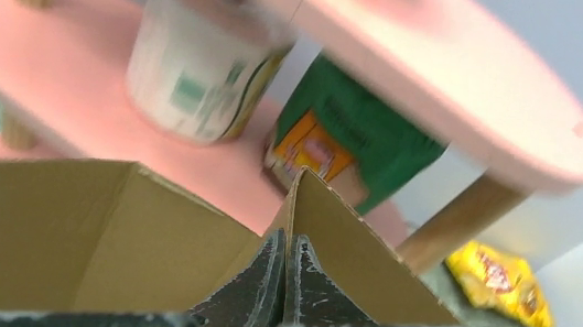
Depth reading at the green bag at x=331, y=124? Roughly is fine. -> about 281 millimeters
